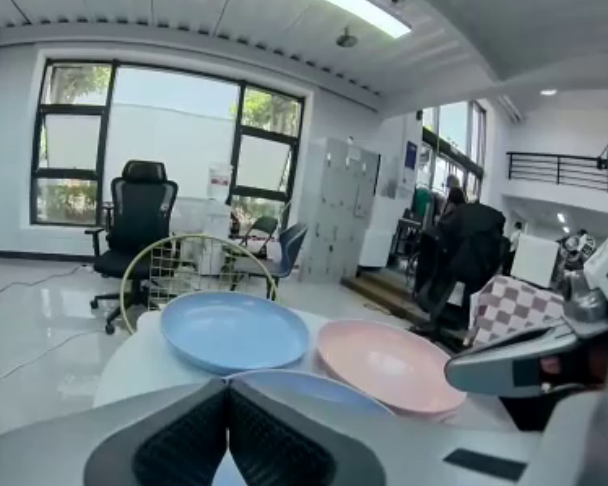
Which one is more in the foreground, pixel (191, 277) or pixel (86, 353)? pixel (86, 353)
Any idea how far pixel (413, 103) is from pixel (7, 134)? approx. 16.8 ft
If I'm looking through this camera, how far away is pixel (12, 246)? approx. 5.1 ft
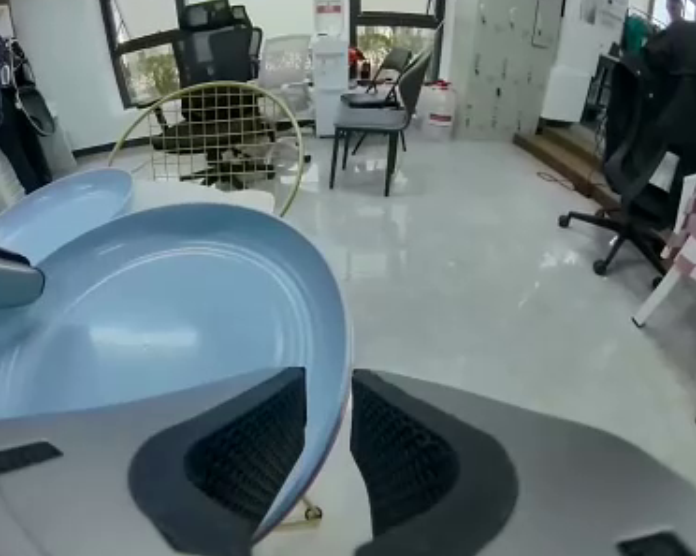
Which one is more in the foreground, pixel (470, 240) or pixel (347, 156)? pixel (470, 240)
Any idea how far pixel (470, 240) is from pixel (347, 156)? approx. 3.8 ft
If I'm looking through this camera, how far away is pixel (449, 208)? approx. 5.0 ft
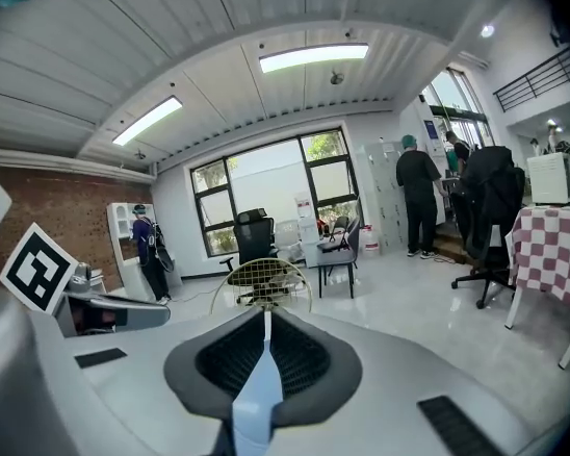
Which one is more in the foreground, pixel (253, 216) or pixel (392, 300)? pixel (392, 300)
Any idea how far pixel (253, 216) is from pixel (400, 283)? approx. 6.2 ft
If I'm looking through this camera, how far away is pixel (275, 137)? approx. 9.8 ft
